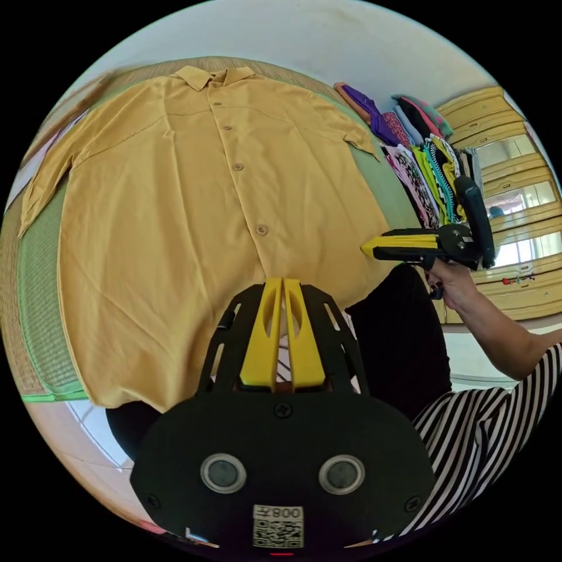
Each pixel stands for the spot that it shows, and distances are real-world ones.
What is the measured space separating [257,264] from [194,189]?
0.158m

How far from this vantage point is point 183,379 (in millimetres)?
160

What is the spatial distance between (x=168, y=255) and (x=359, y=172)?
52.1 centimetres

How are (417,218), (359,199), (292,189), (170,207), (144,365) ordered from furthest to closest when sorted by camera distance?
(417,218), (359,199), (292,189), (170,207), (144,365)

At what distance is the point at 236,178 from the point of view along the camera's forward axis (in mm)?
237

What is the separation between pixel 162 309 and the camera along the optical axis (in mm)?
171

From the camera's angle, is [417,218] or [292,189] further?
[417,218]

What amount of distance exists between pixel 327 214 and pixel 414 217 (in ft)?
2.022

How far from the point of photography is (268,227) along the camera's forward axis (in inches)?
9.93

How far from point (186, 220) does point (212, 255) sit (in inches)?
2.58

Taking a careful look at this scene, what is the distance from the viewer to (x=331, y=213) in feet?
1.039

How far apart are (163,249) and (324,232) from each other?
27.3 centimetres

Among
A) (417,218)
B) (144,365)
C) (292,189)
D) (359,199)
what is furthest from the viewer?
(417,218)

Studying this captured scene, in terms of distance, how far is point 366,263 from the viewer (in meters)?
0.340

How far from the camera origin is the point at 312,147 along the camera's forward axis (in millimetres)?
325

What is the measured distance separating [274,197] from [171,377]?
31.3cm

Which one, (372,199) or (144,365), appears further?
(372,199)

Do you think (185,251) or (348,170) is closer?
(185,251)

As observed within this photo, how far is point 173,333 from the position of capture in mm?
170

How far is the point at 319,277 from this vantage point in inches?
11.24

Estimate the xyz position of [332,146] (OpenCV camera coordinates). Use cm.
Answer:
(14.1, -40.6, 36.0)

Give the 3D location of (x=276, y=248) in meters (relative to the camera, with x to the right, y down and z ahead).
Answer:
(-0.012, -0.060, 0.255)

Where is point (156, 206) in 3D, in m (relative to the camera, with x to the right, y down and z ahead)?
(-0.183, -0.116, 0.178)
